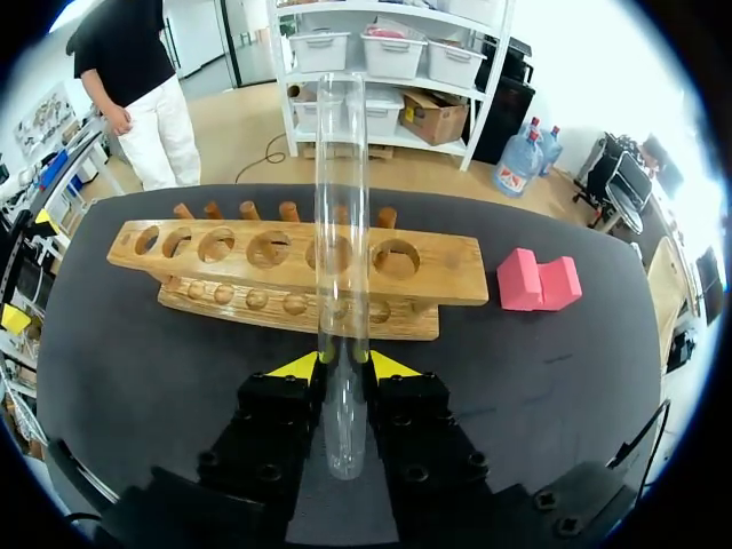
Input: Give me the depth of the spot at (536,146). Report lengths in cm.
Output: 99.0
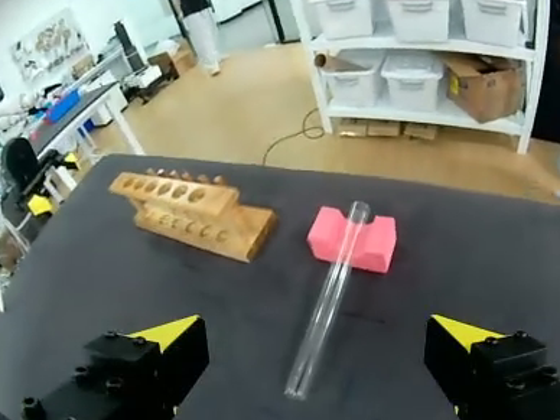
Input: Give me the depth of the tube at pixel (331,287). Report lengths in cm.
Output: 29.3
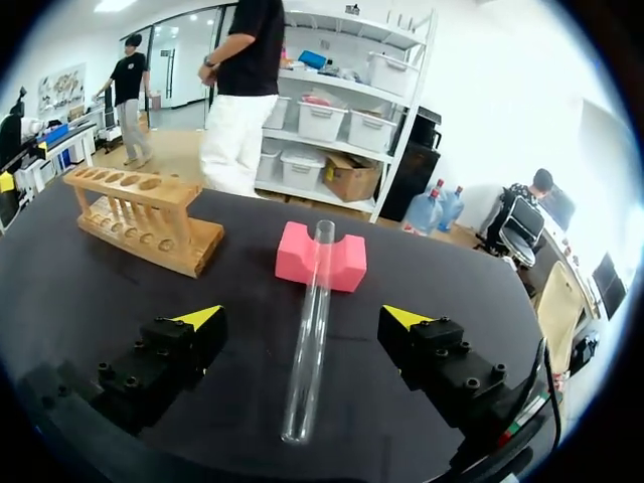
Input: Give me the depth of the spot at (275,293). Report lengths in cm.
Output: 18.8
